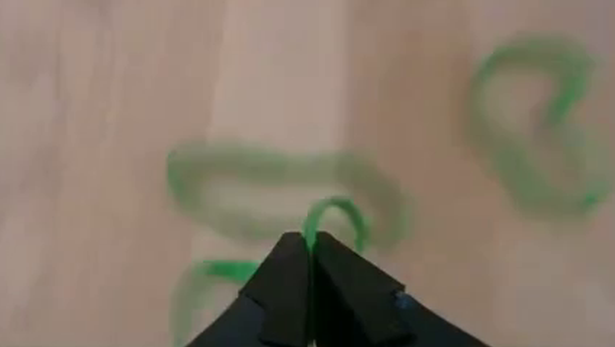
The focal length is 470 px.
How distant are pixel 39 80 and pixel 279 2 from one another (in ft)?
0.299

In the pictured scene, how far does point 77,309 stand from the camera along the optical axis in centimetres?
13.0

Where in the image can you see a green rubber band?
[334,217]

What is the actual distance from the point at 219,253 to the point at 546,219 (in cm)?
10.0

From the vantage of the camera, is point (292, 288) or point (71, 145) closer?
point (292, 288)

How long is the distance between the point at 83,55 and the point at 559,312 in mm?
174

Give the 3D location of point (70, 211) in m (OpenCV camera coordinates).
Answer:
(-0.074, 0.012, 0.141)

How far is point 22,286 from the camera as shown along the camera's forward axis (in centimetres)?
13.1

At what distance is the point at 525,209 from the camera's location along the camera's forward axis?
0.150 meters

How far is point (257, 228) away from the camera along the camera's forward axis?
14.2 centimetres

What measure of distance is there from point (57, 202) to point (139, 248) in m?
0.032

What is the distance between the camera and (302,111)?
0.522 ft

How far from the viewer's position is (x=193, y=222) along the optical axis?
5.59 inches

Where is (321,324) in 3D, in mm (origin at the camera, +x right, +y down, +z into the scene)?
(2, 29, 91)

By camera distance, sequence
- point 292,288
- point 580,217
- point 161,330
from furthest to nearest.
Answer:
point 580,217
point 161,330
point 292,288

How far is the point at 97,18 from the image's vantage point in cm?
17.0

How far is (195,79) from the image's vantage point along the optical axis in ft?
0.531
